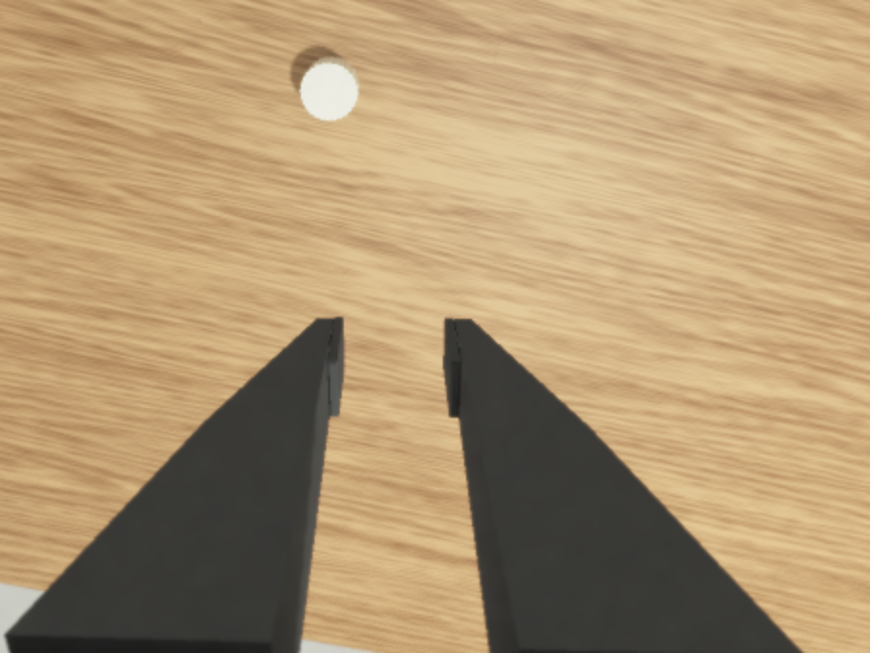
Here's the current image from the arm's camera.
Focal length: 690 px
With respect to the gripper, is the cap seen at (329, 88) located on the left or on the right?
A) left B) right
A) left

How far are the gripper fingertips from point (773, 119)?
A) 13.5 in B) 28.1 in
A) 13.5 in

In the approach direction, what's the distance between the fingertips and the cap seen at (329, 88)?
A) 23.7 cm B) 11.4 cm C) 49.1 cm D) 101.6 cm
A) 23.7 cm

